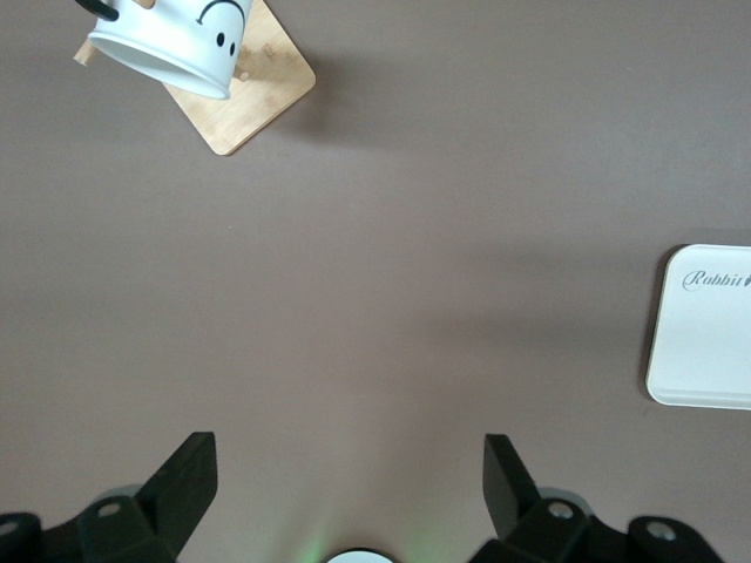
TCP to the cup seen at (183, 43), side/vertical/depth components? left 116 millimetres / up 207 millimetres / forward 145 millimetres
